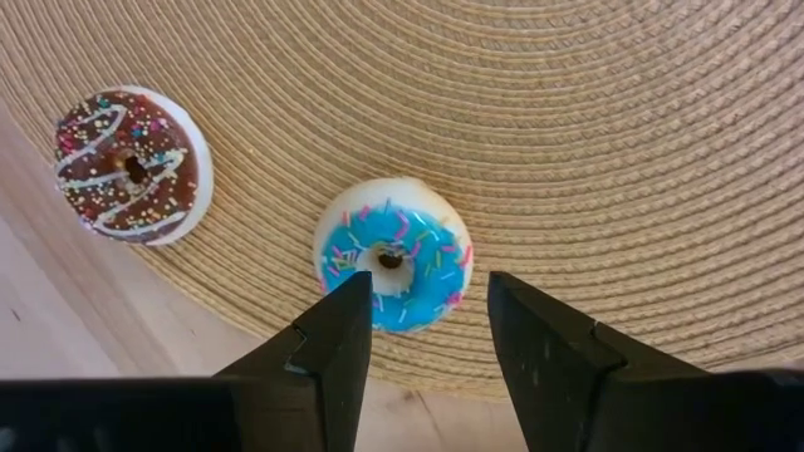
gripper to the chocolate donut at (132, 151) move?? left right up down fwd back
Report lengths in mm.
left by 92, up by 33, forward by 28
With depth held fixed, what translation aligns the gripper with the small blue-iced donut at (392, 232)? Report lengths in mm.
left by 13, up by 13
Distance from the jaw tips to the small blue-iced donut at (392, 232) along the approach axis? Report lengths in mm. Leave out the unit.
13
